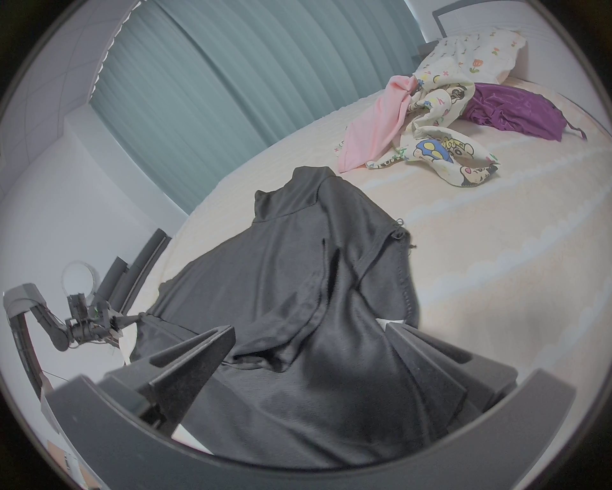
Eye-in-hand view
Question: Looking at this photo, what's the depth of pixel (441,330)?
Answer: 8.1 cm

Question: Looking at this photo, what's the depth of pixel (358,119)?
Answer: 24.2 cm

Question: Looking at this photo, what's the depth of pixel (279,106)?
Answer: 113.1 cm

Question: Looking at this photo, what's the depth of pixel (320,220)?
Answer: 20.4 cm

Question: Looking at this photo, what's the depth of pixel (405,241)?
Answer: 12.9 cm

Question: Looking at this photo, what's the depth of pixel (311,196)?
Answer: 24.4 cm

